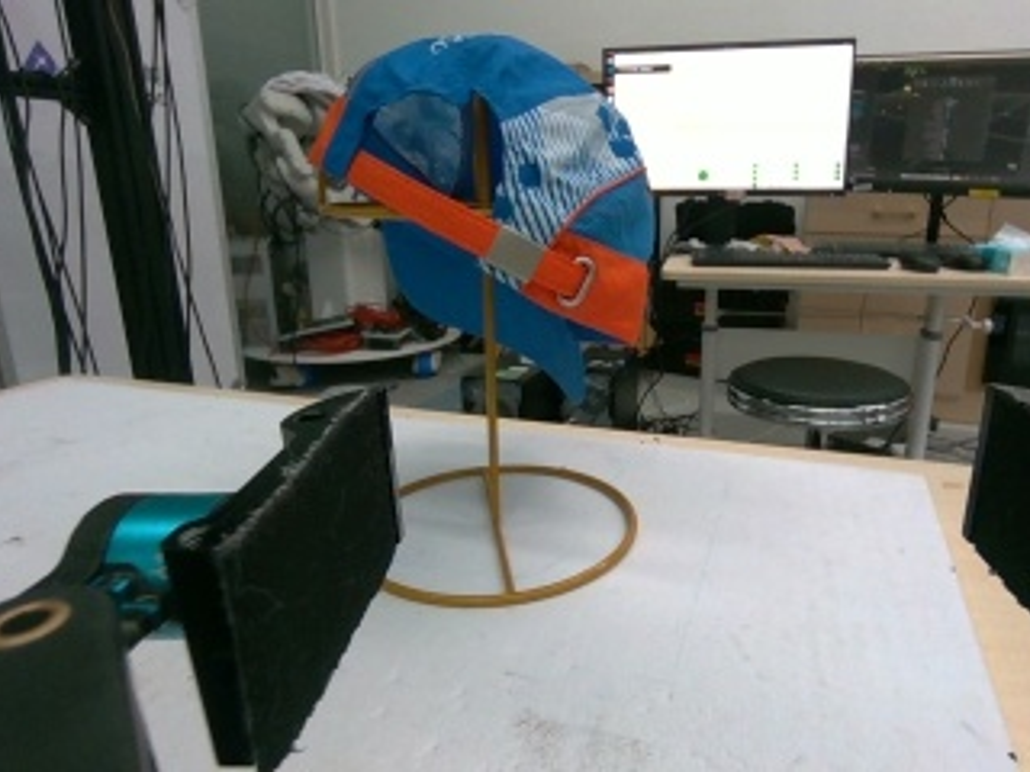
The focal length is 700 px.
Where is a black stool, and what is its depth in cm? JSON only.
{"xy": [841, 397], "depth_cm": 115.5}
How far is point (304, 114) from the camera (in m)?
2.804
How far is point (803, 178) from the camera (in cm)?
175.1
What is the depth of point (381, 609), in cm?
31.8
